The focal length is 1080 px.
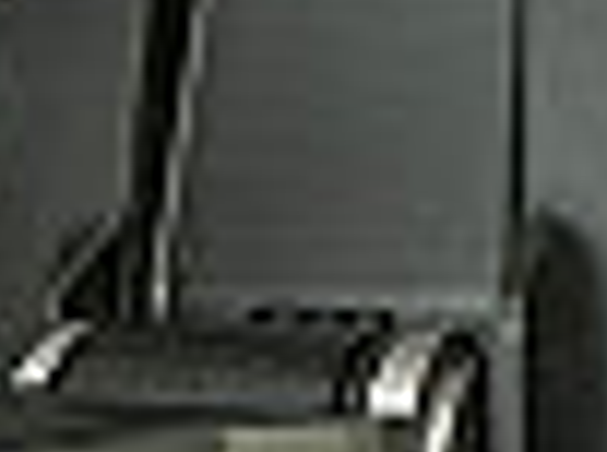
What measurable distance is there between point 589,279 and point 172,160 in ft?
0.711

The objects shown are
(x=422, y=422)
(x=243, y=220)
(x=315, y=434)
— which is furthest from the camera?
(x=243, y=220)

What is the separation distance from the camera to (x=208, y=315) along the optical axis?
1.700 feet

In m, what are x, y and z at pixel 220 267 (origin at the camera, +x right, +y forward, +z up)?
(-0.041, 0.521, -0.020)

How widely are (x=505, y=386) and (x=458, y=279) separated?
8.6 centimetres

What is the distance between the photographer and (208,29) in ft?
1.847

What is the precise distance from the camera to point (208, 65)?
558 mm

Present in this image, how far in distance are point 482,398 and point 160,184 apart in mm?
217

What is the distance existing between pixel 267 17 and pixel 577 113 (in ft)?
0.589

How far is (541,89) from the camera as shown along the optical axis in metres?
0.443

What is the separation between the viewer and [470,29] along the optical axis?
49.6 centimetres

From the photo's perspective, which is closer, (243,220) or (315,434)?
(315,434)

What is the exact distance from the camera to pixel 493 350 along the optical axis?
39.2 centimetres

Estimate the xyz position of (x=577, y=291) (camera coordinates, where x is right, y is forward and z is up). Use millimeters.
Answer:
(100, 420, -24)

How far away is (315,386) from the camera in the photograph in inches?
14.38

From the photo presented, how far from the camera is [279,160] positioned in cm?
52.3

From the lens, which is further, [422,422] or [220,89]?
[220,89]

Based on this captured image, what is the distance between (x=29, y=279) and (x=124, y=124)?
3.67 inches

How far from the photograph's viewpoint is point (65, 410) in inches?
13.44

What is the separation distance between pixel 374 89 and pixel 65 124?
160mm

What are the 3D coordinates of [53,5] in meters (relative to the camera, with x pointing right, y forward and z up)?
(-0.135, 0.566, 0.119)

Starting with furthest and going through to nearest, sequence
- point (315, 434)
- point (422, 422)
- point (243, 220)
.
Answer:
point (243, 220) → point (422, 422) → point (315, 434)

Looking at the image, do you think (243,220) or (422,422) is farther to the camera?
(243,220)
